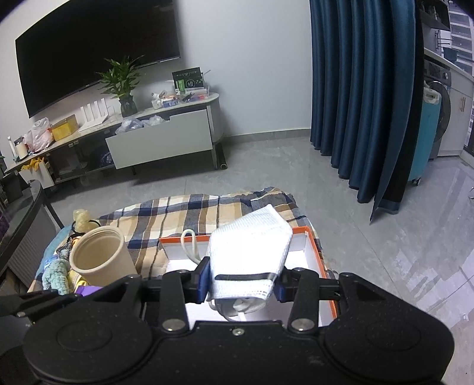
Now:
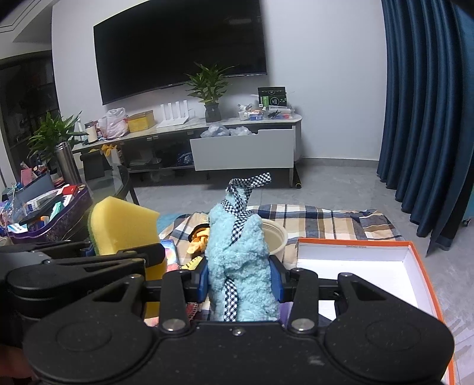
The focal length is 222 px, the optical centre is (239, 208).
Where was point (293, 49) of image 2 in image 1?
[208, 27]
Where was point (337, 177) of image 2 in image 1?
[266, 152]
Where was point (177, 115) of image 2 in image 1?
[97, 115]
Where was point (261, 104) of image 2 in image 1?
[177, 89]
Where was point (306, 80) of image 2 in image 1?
[223, 57]
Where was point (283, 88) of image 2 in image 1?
[197, 68]
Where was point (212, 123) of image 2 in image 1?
[126, 117]
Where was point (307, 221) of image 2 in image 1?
[189, 214]
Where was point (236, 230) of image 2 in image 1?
out of view
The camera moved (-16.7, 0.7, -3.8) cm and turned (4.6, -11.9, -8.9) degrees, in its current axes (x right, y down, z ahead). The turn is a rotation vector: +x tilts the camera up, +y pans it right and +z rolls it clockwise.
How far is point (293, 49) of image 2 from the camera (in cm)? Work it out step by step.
Same point in image 1: (208, 27)
Lens distortion: too large to triangulate
Depth ≈ 121.2 cm
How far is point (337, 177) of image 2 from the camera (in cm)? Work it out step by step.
Same point in image 1: (266, 152)
Lens distortion: too large to triangulate
Depth ≈ 150.4 cm
